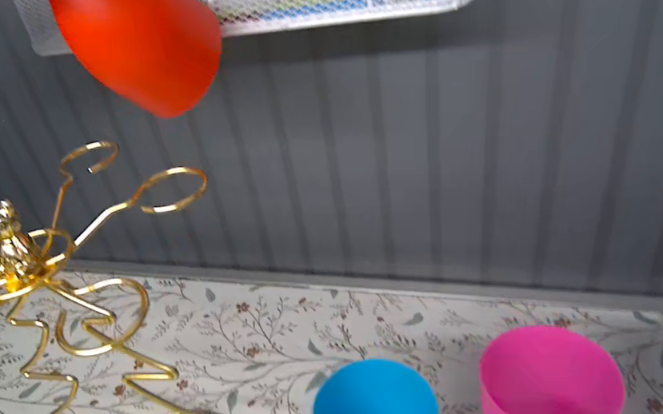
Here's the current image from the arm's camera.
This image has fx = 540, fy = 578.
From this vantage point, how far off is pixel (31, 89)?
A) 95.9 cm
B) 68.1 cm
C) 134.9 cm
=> B) 68.1 cm
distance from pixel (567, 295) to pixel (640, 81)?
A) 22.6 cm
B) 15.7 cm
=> A) 22.6 cm
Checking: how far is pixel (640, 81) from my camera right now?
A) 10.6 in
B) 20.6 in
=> B) 20.6 in
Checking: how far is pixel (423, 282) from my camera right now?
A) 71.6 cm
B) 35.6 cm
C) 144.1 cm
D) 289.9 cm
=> A) 71.6 cm
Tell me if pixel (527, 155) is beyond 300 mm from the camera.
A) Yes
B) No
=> A) Yes
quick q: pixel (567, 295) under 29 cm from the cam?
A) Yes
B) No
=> B) No
